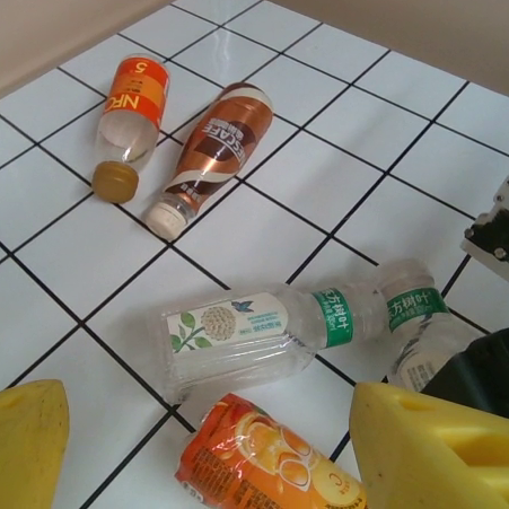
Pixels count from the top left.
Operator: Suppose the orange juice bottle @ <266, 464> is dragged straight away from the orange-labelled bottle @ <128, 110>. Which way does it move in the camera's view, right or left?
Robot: right
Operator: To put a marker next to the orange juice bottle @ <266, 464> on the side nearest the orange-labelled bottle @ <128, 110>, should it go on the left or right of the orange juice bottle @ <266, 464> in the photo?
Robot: left
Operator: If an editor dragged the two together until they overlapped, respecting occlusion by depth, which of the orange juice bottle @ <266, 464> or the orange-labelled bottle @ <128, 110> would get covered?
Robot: the orange-labelled bottle
